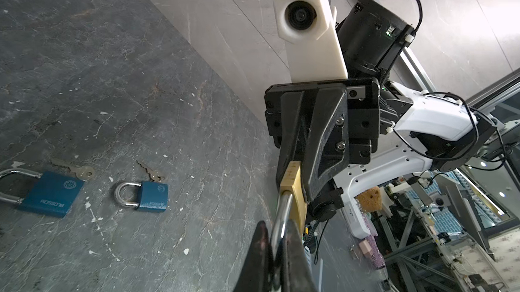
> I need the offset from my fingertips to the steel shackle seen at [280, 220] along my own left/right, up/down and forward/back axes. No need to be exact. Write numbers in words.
Zero centimetres to the right, one centimetre up, zero centimetres back.
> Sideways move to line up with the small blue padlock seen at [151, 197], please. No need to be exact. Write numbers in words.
Seventeen centimetres to the left.
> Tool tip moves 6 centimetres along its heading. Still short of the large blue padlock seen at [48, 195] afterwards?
Yes.
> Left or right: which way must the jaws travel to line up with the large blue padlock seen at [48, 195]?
Left.
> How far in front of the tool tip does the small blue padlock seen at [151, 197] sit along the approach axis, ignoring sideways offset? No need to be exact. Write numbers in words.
Fourteen centimetres.
